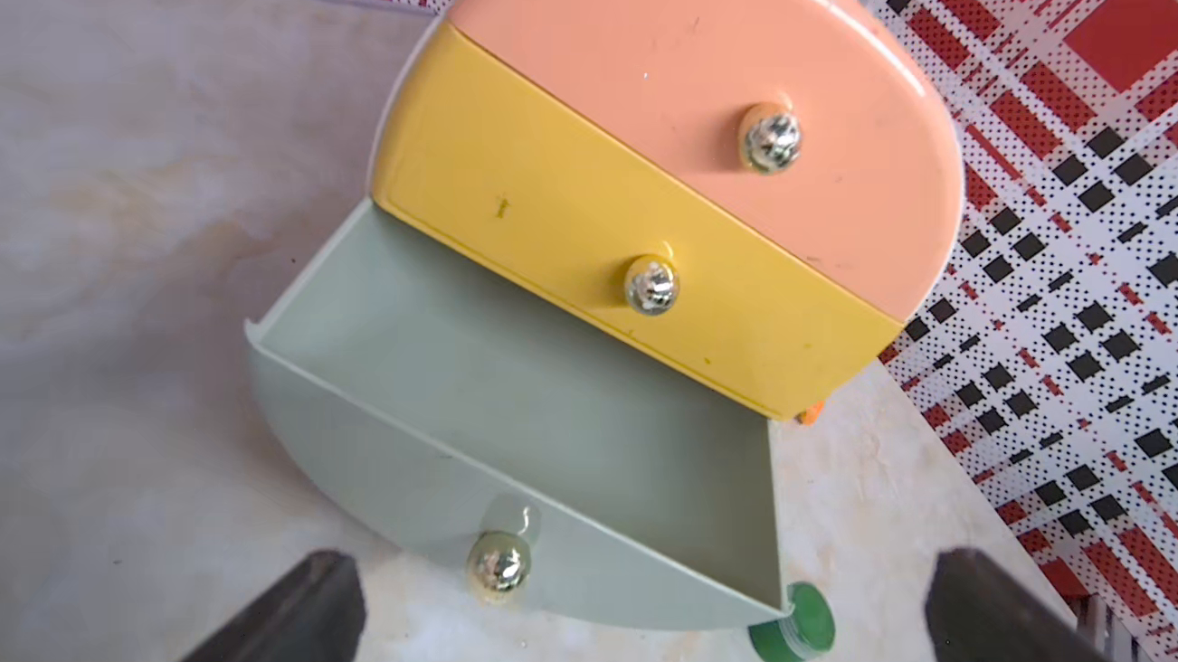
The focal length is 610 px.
Along its longest axis, how long is the pulled-out yellow drawer? Measure in centimetres.

Approximately 22.1 centimeters

From where this photo was taken, how far away is the pulled-out yellow drawer? Measure in centimetres.

Approximately 22.8 centimeters

Can you estimate how far the pulled-out yellow drawer near (498, 171) is from the drawer knob near (770, 129)? Measure in centimetres.

Approximately 10.0 centimeters

Based on this photo, what's the distance between the green paint can near (788, 642) and the silver knob near (498, 562)? Measure in centimetres.

Approximately 19.0 centimeters

